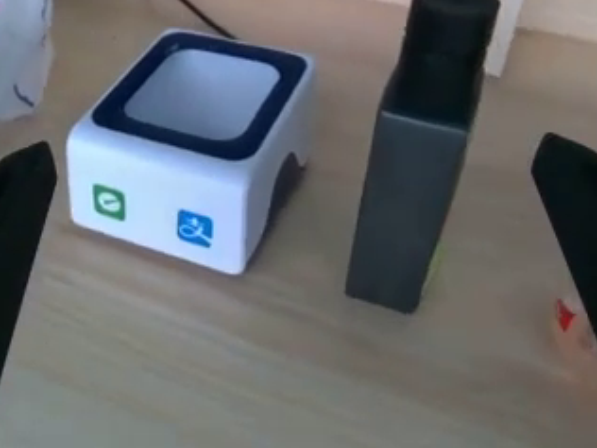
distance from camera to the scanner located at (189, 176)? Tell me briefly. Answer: Somewhere near 26.6 cm.
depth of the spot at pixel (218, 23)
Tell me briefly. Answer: 52.2 cm.
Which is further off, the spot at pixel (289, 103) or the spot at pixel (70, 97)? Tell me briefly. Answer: It's the spot at pixel (70, 97).
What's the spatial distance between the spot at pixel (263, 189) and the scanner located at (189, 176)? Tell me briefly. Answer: Approximately 3.9 cm.
